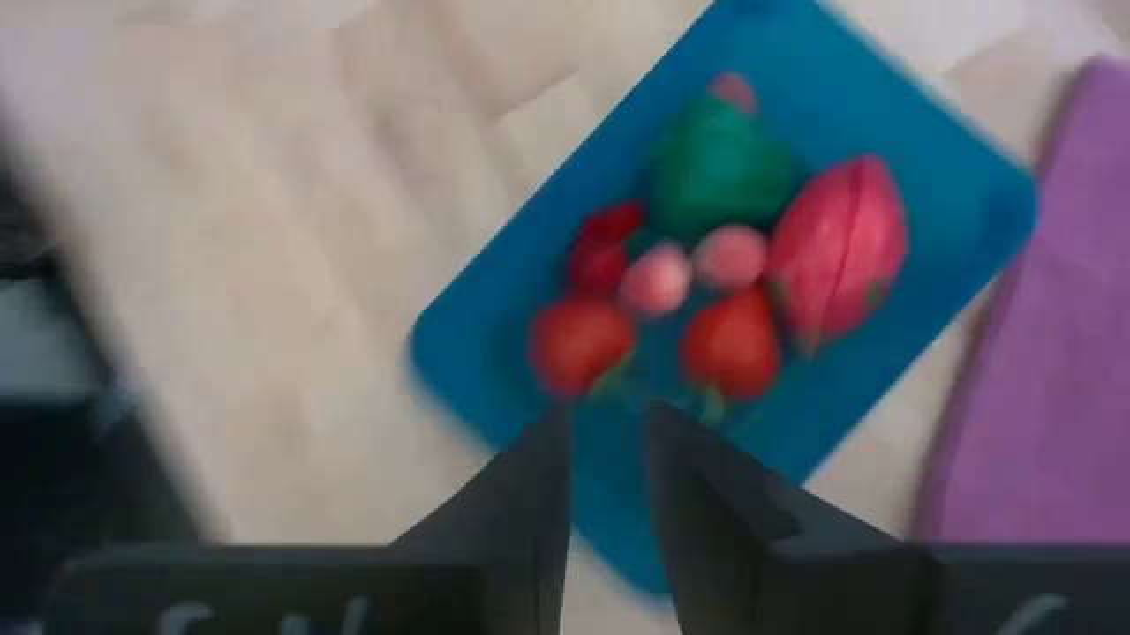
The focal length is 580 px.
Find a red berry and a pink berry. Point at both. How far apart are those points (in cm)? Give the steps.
Red berry: at (597, 256), depth ≈ 22.8 cm
Pink berry: at (731, 247), depth ≈ 22.3 cm
Offset in the image plane ≈ 5.2 cm
Depth offset = 22.8 - 22.3 = 0.5 cm
Total distance = √(offset in the image plane² + depth offset²) = √(5.2² + 0.5²) = 5.2 cm
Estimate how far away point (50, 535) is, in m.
0.26
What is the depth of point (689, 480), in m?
0.08
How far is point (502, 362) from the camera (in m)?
0.24
